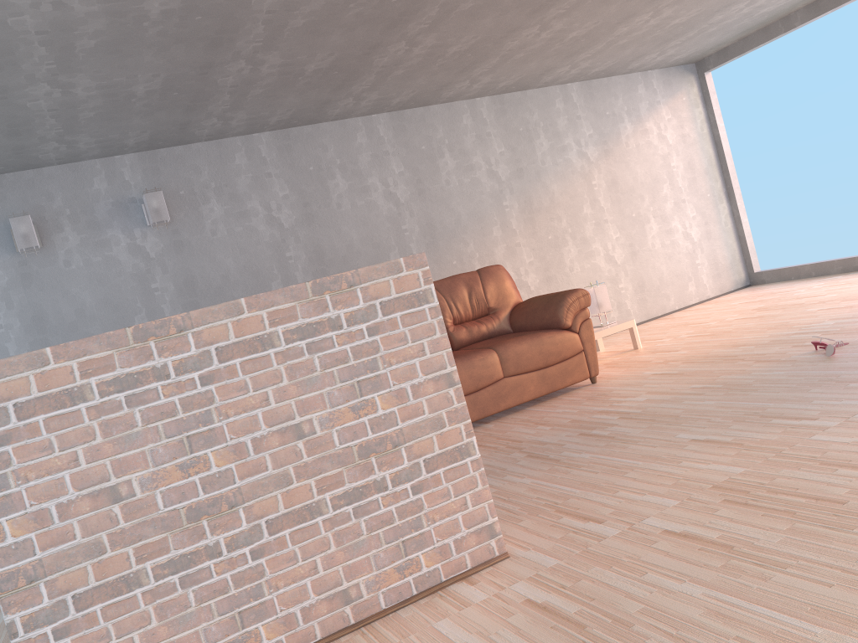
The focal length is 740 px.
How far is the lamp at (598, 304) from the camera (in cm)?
611.5
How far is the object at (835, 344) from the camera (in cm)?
421.5
